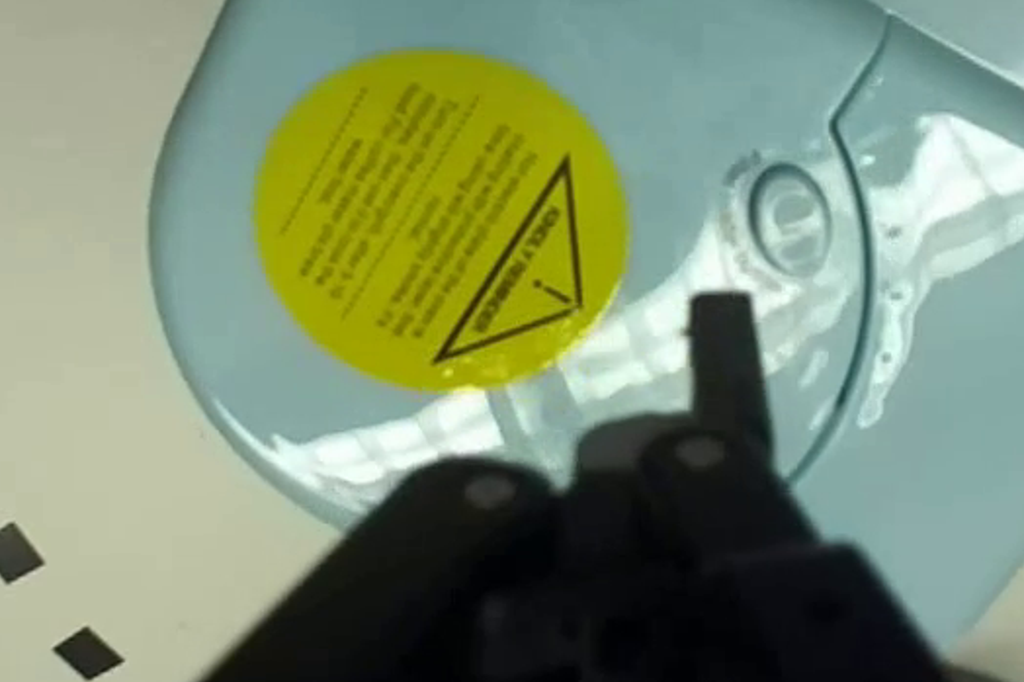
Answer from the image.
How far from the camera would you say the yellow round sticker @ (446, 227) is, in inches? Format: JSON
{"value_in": 10}
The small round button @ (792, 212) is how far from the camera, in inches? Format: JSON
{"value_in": 10}
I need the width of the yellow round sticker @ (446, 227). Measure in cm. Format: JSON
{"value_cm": 6}
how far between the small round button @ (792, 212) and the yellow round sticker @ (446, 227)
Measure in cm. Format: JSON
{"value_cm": 6}
